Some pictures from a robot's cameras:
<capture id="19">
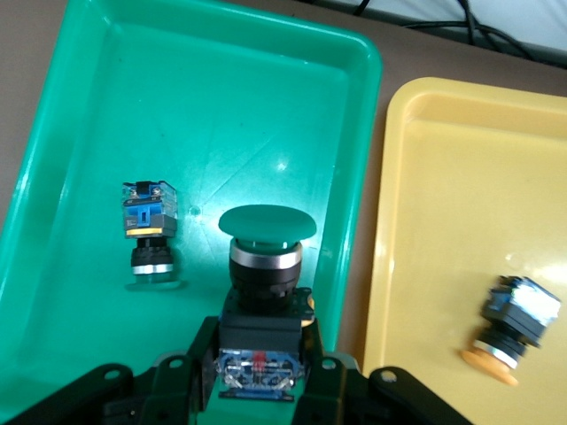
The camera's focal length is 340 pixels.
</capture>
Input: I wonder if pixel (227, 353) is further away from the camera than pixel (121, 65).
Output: no
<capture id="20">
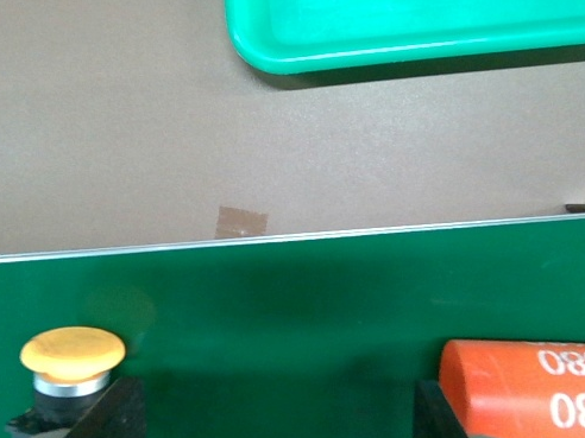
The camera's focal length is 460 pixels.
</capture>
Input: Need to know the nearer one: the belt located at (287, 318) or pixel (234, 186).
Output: the belt located at (287, 318)
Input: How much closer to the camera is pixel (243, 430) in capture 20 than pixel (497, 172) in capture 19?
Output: 9 cm
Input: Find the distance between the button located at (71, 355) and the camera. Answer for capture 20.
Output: 20 cm
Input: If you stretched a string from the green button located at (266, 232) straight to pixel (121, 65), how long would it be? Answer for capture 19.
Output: 24 cm
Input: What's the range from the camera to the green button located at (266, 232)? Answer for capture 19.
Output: 13 cm
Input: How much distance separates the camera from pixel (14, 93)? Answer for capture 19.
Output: 28 cm
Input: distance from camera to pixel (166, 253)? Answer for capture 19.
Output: 25 cm
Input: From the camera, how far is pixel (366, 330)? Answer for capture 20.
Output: 20 cm
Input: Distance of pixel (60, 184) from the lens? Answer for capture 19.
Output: 27 cm
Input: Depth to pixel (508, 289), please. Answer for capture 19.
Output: 27 cm
